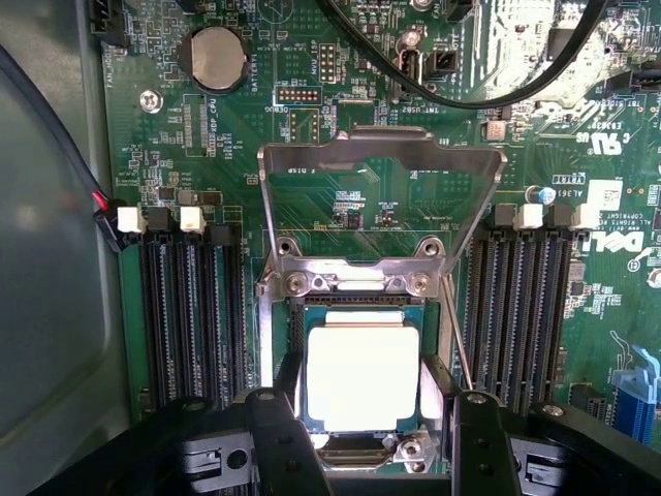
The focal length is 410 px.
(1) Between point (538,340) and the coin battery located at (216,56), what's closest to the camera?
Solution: The coin battery located at (216,56).
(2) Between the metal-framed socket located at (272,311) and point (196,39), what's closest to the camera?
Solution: Point (196,39).
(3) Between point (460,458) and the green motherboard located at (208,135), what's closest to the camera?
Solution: Point (460,458).
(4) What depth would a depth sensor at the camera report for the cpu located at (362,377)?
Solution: 0.140 m.
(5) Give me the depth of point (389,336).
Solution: 0.141 m.
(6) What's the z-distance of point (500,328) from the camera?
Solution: 0.160 m.
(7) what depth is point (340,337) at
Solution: 0.140 m.
